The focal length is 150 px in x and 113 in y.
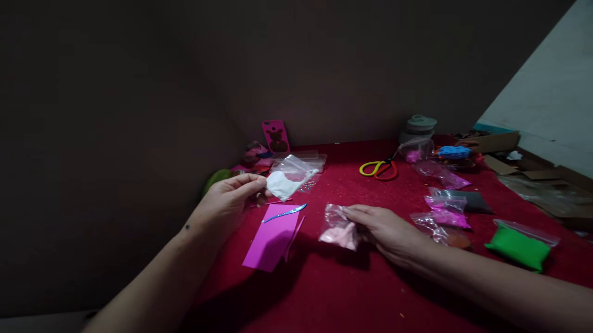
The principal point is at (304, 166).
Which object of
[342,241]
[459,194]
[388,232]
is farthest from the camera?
[459,194]

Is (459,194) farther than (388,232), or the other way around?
(459,194)

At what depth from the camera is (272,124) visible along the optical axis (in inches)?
20.06

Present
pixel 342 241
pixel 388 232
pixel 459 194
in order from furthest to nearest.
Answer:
pixel 459 194, pixel 342 241, pixel 388 232

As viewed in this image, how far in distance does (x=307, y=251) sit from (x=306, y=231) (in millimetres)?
44

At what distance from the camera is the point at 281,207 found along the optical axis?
34.7 cm

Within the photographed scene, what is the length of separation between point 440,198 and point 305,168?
0.284 m

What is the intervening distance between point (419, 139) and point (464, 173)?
156 millimetres

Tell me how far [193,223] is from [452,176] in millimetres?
497

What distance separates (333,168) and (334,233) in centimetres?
25.7

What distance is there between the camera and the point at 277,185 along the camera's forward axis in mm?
214

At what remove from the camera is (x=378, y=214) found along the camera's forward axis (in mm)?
217

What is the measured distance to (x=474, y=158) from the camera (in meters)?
0.333

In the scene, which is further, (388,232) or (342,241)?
(342,241)

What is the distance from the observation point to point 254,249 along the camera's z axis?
0.907ft

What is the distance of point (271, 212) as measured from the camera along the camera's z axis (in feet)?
1.125

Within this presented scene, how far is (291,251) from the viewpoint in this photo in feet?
0.856

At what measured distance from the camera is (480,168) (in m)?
0.341

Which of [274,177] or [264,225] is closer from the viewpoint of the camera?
[274,177]

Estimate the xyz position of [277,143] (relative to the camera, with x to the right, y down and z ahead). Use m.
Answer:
(-0.098, -0.112, 0.539)

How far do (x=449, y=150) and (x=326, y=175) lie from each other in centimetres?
29.3

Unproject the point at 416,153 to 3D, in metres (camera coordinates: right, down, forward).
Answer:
(0.298, -0.045, 0.389)

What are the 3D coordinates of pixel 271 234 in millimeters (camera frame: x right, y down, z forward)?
(-66, 182, 293)
